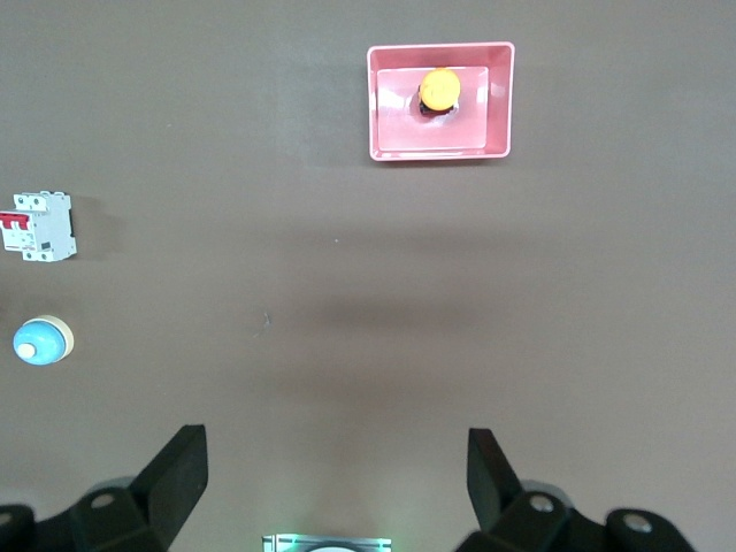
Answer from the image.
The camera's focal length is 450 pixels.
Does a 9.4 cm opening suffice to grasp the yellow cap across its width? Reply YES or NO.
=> YES
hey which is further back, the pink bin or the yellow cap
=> the pink bin
